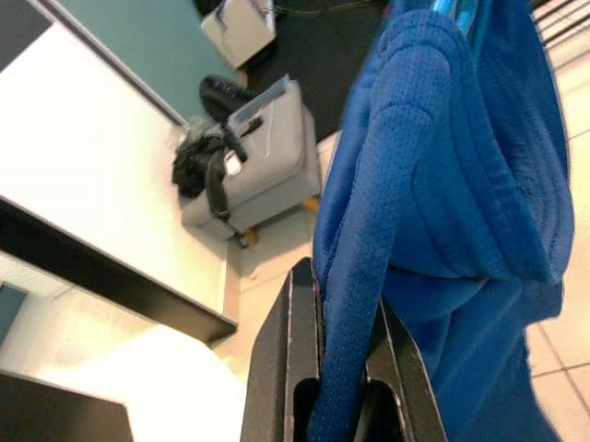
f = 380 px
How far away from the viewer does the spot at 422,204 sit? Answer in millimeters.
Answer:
About 96 millimetres.
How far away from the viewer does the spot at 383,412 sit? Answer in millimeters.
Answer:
About 64 millimetres.
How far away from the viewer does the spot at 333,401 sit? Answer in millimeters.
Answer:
About 66 millimetres.
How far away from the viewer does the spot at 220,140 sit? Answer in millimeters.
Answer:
About 1260 millimetres.
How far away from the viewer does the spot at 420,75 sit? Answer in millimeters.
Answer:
About 74 millimetres.
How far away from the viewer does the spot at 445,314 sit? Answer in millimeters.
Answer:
About 116 millimetres.
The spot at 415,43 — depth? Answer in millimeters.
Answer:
About 78 millimetres.
